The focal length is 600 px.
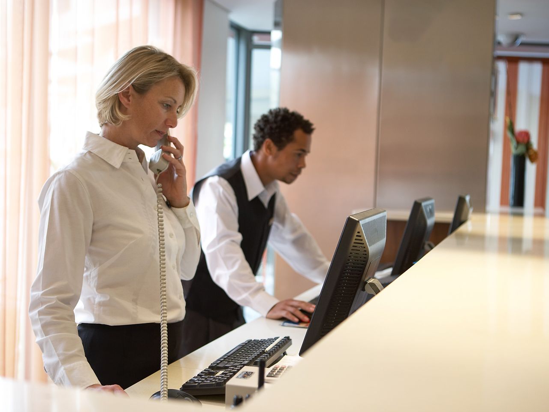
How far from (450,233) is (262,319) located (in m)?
1.06

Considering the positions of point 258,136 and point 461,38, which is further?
point 461,38

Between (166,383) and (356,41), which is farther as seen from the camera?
(356,41)

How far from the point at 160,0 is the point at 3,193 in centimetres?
207

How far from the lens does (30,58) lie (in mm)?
2986

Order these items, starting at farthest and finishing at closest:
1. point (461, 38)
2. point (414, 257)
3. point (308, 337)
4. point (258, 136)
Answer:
point (461, 38) → point (258, 136) → point (414, 257) → point (308, 337)

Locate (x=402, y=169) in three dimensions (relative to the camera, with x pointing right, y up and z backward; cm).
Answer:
(99, 28, -463)

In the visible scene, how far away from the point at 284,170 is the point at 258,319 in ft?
2.62

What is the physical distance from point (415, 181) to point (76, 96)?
256 cm

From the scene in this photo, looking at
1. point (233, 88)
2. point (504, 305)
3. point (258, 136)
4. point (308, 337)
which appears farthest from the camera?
point (233, 88)

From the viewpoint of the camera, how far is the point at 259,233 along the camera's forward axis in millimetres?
2696

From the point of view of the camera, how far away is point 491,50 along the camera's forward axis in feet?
14.5

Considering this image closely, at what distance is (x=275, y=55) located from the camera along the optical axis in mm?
5001

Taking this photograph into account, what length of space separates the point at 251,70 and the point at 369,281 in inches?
201

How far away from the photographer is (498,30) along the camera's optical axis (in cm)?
574

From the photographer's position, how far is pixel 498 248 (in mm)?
1971

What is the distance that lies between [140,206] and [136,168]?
0.11m

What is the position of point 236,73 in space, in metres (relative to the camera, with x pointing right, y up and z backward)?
(-0.38, 1.35, -6.13)

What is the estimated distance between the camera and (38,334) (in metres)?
1.34

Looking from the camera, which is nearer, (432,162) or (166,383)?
(166,383)

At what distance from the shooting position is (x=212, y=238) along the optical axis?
2342mm

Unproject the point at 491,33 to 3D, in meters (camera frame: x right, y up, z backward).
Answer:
(1.60, 1.27, -4.40)

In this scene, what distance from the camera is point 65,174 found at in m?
1.45
